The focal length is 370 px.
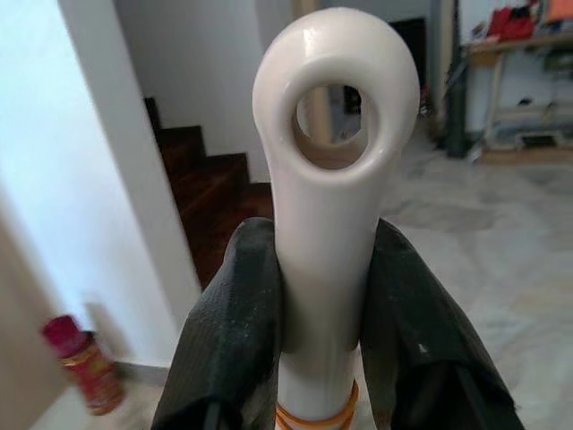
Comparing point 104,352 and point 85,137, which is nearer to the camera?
point 85,137

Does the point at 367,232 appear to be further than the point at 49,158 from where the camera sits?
No

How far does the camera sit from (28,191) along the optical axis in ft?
2.861

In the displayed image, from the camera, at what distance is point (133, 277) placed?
90.2 centimetres

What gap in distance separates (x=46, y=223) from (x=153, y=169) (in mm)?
310

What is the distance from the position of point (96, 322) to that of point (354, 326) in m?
1.138

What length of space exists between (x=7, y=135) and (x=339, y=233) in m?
1.023

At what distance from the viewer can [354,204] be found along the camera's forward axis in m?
0.063

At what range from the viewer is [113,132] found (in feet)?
2.560

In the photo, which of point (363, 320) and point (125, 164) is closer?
point (363, 320)

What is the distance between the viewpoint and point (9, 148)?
0.836 meters

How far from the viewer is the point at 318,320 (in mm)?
75

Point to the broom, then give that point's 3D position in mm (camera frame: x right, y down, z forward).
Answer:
[331, 206], at (7, -1, 62)

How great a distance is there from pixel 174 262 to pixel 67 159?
346mm

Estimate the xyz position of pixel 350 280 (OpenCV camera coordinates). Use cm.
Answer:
(1.2, 1.3, 7.1)

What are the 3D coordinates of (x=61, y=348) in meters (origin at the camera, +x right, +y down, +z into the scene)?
(-0.571, 0.334, 0.892)

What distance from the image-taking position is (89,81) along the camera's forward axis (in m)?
0.730

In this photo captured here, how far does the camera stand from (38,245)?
94.3 cm
